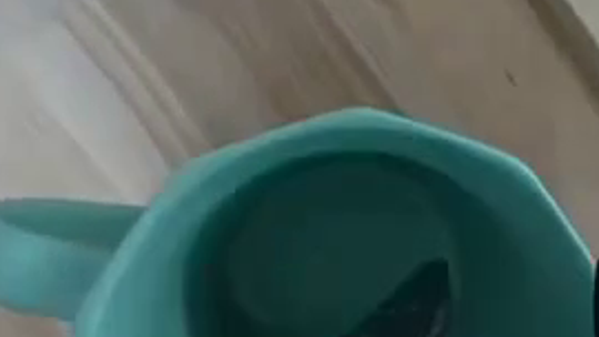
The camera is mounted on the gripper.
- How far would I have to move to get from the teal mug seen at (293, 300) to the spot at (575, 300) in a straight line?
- 7.4 centimeters
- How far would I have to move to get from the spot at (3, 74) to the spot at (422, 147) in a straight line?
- 13.5 centimeters
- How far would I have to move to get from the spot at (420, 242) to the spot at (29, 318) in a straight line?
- 11.5 centimeters
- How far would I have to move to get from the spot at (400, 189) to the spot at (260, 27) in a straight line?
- 7.1 centimeters
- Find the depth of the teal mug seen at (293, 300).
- 17.4 centimeters
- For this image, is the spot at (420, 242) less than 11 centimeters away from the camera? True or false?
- false
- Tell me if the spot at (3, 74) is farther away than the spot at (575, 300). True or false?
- true
